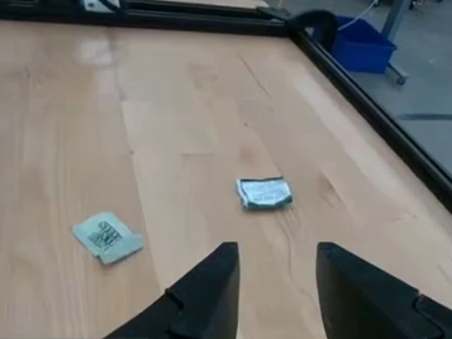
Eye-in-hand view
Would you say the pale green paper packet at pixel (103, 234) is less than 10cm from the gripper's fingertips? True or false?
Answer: false
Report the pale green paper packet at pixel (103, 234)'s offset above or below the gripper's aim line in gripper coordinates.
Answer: down by 8.3cm
